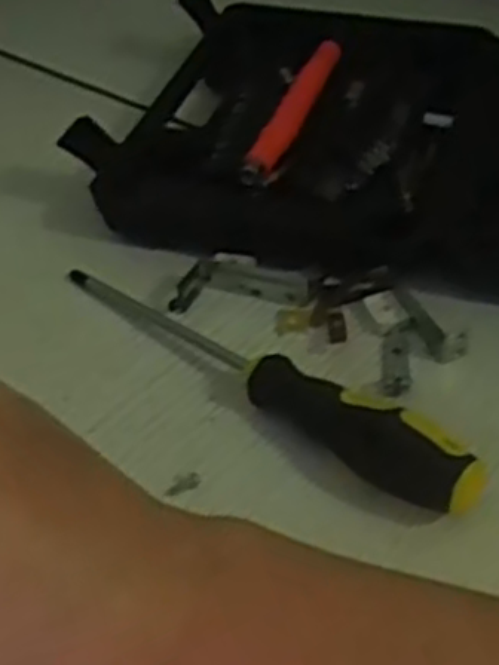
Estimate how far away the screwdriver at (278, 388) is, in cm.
41.2
